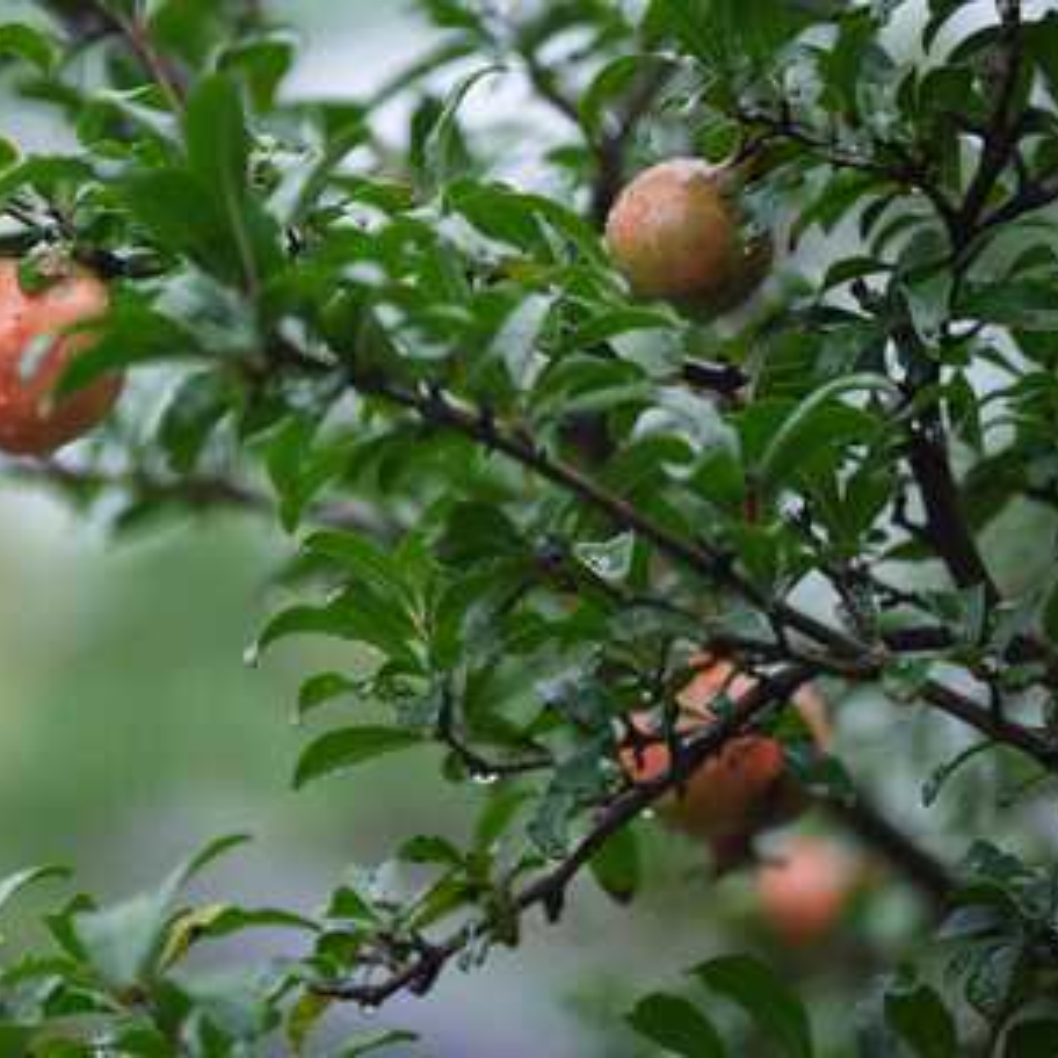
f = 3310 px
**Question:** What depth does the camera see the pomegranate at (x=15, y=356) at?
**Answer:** Somewhere near 827 mm.

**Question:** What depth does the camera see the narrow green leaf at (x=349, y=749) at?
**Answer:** Somewhere near 922 mm.

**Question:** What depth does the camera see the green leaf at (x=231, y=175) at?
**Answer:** Somewhere near 745 mm.

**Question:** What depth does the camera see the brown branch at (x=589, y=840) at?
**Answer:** Somewhere near 863 mm.

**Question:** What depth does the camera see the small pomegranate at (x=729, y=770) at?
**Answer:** Somewhere near 1012 mm.

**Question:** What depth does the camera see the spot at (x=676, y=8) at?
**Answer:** Somewhere near 852 mm.

